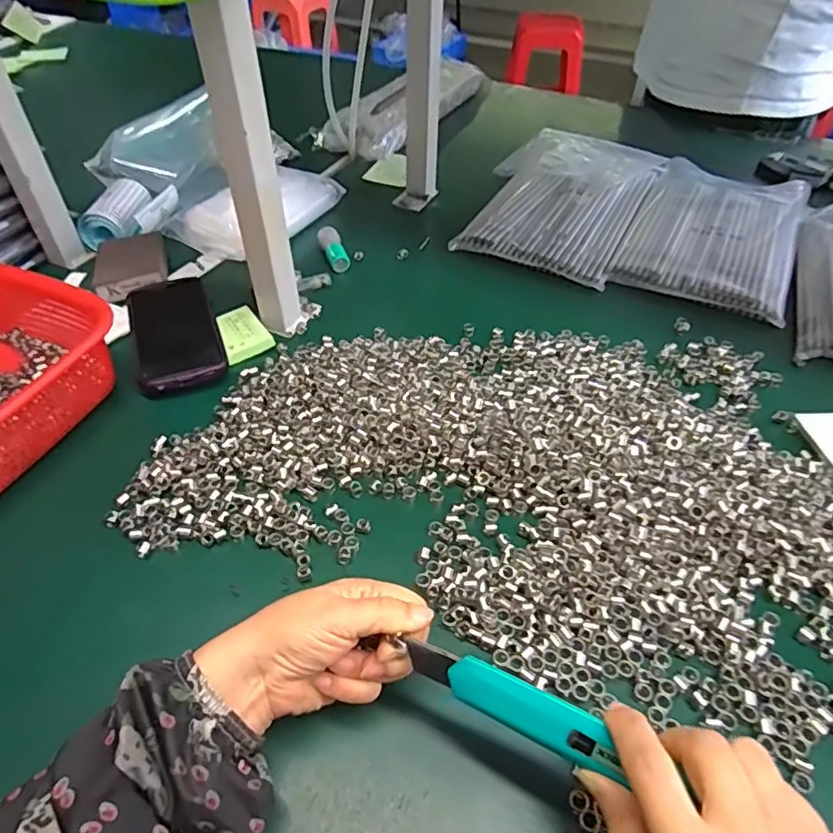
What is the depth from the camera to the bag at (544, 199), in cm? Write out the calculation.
Edge pixels: (449, 248), (667, 160)
True size across the view ≈ 30.2 cm
Size in pixels = sqrt((667 - 449)^2 + (248 - 160)^2) = 235 px
Focal length ≈ 590 px
Depth = focal length * true size / size in pixels = 590 * 30.2 / 235 = 75.8 cm
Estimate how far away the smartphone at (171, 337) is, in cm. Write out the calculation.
Edge pixels: (161, 282), (187, 389)
True size across the view ≈ 10.6 cm
Size in pixels = sqrt((187 - 161)^2 + (389 - 282)^2) = 110 px
Depth = focal length * true size / size in pixels = 590 * 10.6 / 110 = 56.9 cm
